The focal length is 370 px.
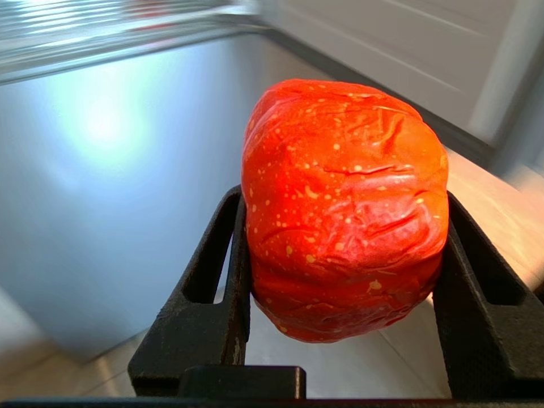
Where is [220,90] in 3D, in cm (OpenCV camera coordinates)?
(-9.9, -22.4, 73.5)

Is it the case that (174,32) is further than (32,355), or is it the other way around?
(32,355)

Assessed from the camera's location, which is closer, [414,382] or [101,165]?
[101,165]

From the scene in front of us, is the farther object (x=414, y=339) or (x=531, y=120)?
(x=414, y=339)

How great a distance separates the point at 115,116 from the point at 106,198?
0.580 feet

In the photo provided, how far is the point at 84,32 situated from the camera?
22.32 inches

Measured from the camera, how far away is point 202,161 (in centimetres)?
82.1

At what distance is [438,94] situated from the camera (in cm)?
37.4

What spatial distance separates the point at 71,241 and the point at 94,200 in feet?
0.354

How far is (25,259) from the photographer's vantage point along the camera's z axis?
0.757 meters

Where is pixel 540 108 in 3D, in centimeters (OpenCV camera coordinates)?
(22.7, -8.1, 28.8)

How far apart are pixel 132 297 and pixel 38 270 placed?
0.250 metres

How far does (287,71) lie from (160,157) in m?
0.317

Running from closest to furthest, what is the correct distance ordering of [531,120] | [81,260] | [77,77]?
[531,120], [77,77], [81,260]

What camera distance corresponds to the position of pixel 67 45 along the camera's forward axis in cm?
56.8

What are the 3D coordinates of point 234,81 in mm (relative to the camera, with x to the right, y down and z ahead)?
(-73, -244, 740)

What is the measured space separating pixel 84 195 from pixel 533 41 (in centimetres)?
73.4

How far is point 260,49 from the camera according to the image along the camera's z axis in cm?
72.0

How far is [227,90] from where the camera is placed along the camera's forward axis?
0.744m

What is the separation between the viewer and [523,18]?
27.2cm

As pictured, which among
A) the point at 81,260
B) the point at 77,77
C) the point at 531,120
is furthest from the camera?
the point at 81,260

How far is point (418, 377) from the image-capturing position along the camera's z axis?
987 millimetres

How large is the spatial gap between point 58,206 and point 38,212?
31 mm
